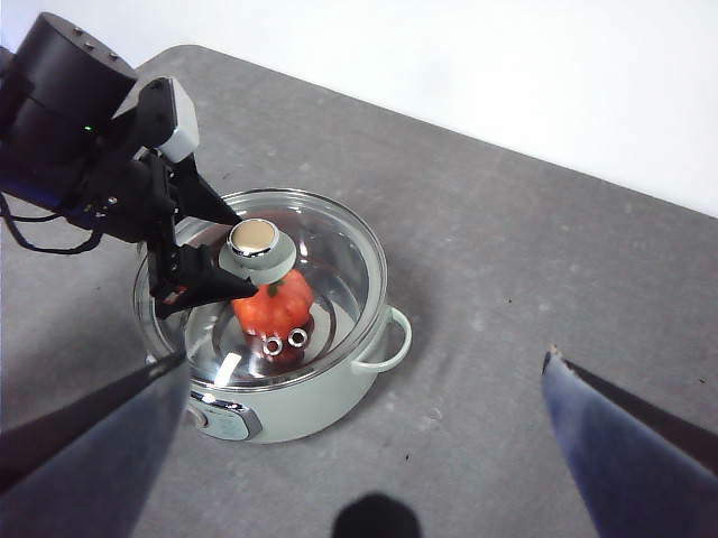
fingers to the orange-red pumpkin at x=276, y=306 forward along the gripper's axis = 34.4 cm
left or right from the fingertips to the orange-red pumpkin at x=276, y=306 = Left
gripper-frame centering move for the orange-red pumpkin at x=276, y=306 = Left: 9.1 cm, down: 14.8 cm
